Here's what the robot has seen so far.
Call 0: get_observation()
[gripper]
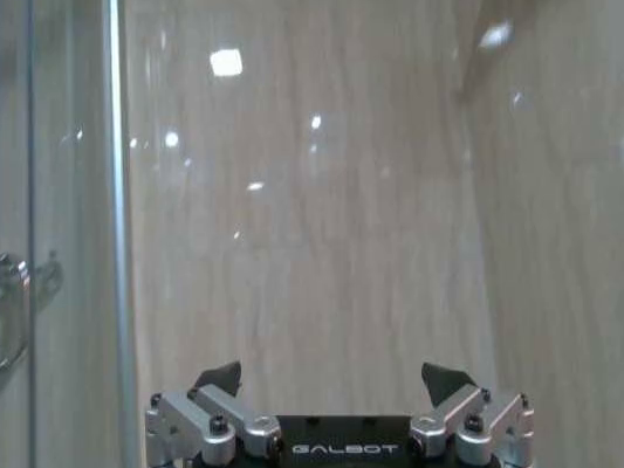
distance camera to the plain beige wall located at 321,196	4.1 ft.
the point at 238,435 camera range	0.5 ft.
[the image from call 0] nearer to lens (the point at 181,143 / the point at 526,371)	The point at 526,371.
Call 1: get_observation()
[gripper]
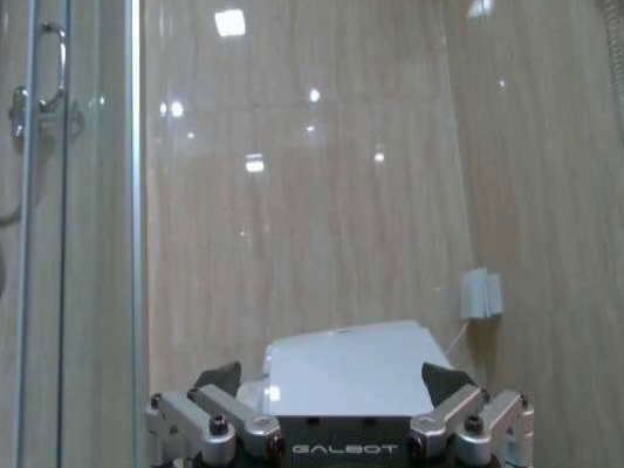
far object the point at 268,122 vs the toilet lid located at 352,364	The point at 268,122.
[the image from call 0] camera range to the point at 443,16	4.4 ft.
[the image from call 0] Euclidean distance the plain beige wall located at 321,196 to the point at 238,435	3.6 ft.
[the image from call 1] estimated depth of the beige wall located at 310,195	4.4 ft.
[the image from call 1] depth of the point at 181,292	4.1 ft.
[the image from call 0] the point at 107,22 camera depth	4.0 ft.
